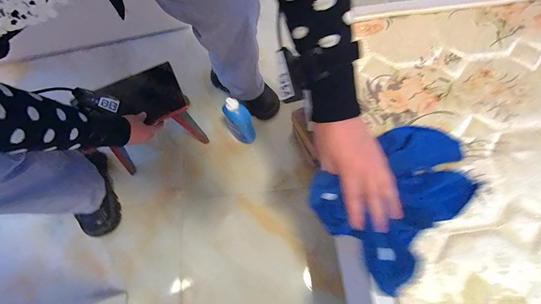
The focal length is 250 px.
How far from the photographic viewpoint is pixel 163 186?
762 mm

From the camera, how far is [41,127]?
13.67 inches

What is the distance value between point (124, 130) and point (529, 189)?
68.6 centimetres

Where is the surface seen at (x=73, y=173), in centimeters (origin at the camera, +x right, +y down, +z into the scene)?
(-48.5, 5.2, 61.3)

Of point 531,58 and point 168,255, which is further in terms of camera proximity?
point 168,255

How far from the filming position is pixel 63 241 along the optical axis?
725 mm

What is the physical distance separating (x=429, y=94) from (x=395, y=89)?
0.051 m

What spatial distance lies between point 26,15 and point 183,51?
763 millimetres

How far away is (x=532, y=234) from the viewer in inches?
12.50

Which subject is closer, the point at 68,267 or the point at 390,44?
the point at 390,44

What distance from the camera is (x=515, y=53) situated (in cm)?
40.7

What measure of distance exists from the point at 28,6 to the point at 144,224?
25.91 inches

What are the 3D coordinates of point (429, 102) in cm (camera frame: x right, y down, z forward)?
(23.9, -7.5, 37.5)

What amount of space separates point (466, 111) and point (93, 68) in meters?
1.111

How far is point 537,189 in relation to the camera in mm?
334

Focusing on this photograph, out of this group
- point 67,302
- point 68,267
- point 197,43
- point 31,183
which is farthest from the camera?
point 197,43

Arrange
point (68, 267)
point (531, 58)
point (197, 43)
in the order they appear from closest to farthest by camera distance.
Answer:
point (531, 58) < point (68, 267) < point (197, 43)

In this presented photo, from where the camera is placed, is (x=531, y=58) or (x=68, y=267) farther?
(x=68, y=267)

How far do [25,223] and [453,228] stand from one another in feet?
3.595

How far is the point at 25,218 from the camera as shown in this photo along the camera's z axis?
774mm

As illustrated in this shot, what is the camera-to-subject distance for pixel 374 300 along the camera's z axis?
294 mm

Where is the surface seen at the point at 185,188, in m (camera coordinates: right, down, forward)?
(-0.257, 0.110, 0.757)

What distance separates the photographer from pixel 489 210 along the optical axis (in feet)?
1.067
